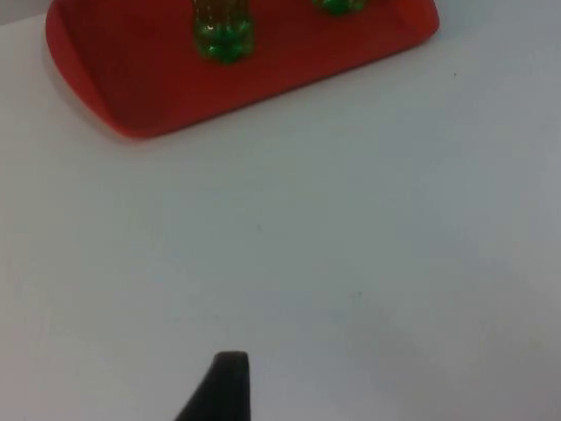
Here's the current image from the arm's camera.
<question>Which is at a greater distance from the camera, the tray @ x=139, y=74 or pixel x=214, y=323?</question>
<answer>That would be the tray @ x=139, y=74.</answer>
<question>Checking: how far is pixel x=325, y=215 from my camera right now?</question>
<answer>Pixel x=325, y=215 sits about 51 centimeters away.</answer>
<question>How far away does pixel x=368, y=244 sit from the point where this was shot?</question>
<answer>The depth is 49 centimeters.</answer>
<question>Find the distance between pixel x=495, y=380 and the camera.</question>
<answer>It's roughly 42 centimeters from the lens.</answer>
<question>Pixel x=119, y=373 or pixel x=427, y=193, farther from camera?</question>
<answer>Pixel x=427, y=193 is deeper.</answer>
<question>What's the range from the camera to pixel x=257, y=76?</question>
<answer>Approximately 62 centimeters.</answer>
